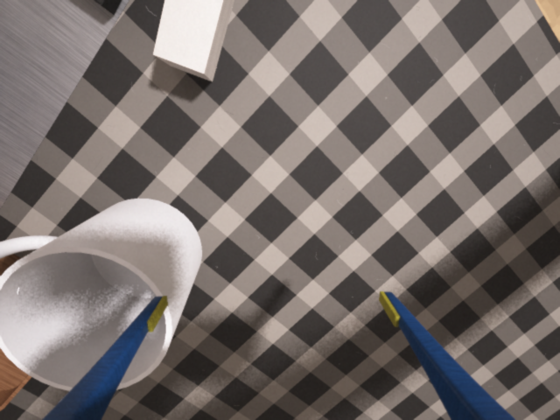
- Let me know the depth of the mug at (96, 292).
- Depth: 0.235 m.
- Tell me the distance between the camera and the block at (192, 34).
- I'd say 0.175 m.
- For this photo, is the spot at (319, 355) or the spot at (283, 178) closer to the camera?
- The spot at (283, 178) sits closer.
- Give me the depth of the spot at (529, 19).
- 0.223 m or so.
